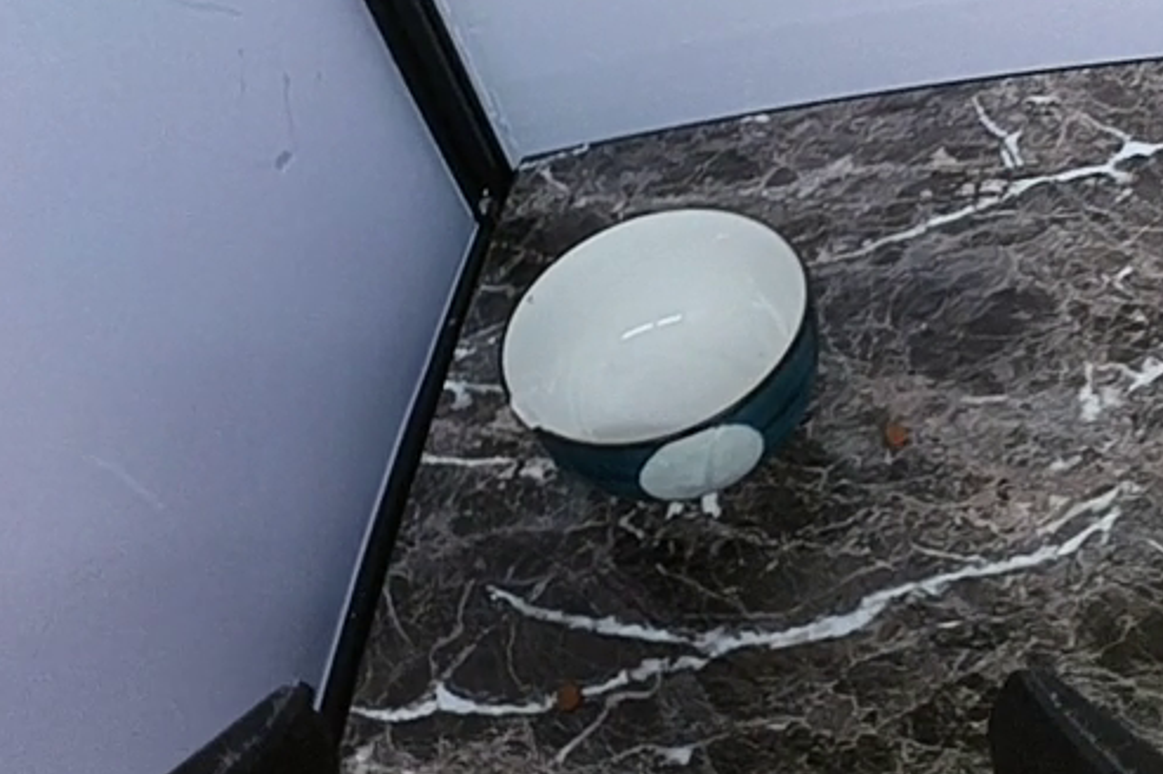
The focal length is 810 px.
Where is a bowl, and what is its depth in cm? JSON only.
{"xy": [659, 345], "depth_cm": 32.1}
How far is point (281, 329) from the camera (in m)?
0.345
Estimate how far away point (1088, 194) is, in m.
0.344
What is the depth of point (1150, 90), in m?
0.386
